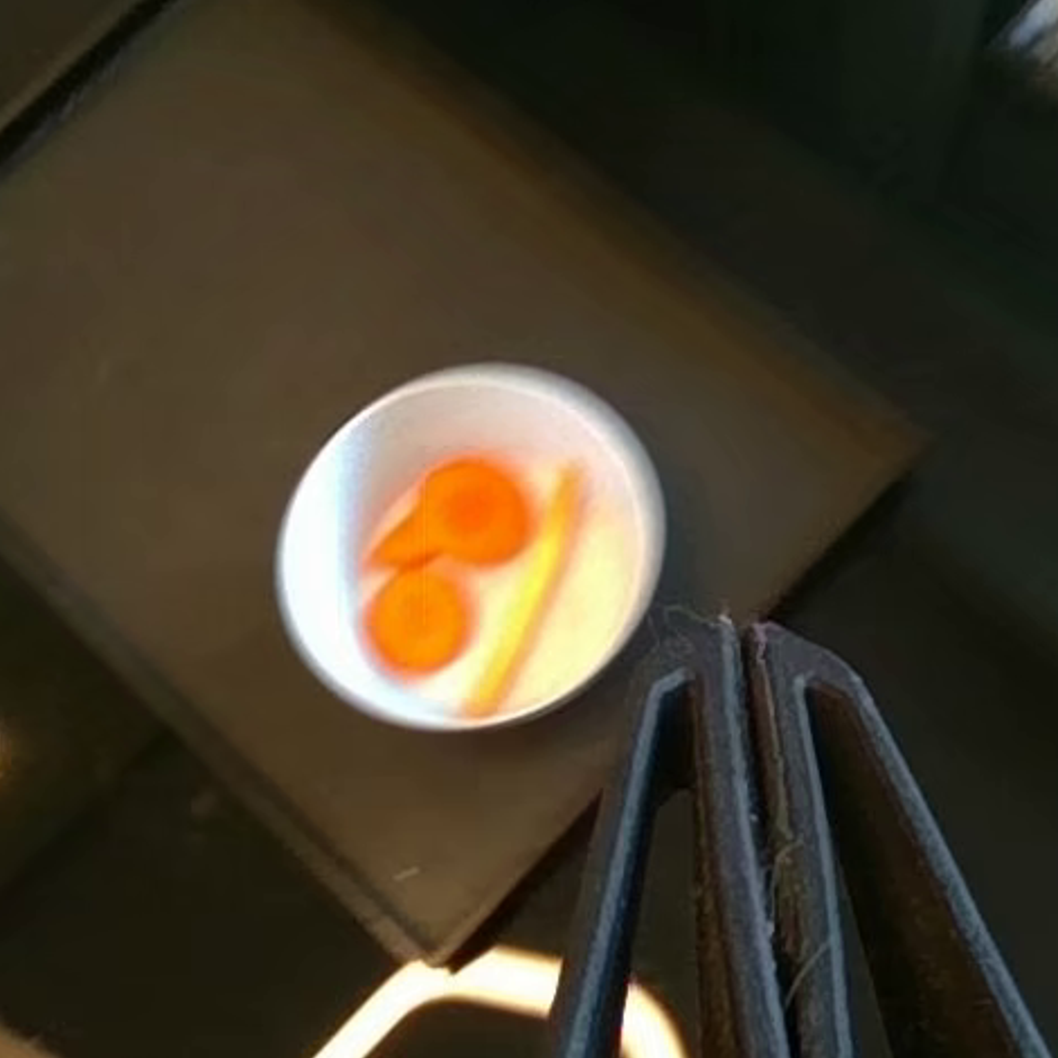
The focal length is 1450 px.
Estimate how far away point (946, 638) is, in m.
0.51
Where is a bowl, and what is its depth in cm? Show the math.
Pixel: (507, 415)
Edges: (280, 548), (662, 548)
Size in pixels = 662 − 280 = 382 px
True size ≈ 13.2 cm
Distance = focal length × true size / size in pixels = 1450 × 13.2 / 382 = 50.1 cm
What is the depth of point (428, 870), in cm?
49.8
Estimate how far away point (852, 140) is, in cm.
56.3
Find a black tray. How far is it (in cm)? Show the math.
Pixel: (257, 228)
Edges: (106, 654), (564, 158)
Size in pixels = √((564 − 106)² + (654 − 158)²) = 675 px
True size ≈ 25.9 cm
Distance = focal length × true size / size in pixels = 1450 × 25.9 / 675 = 55.6 cm
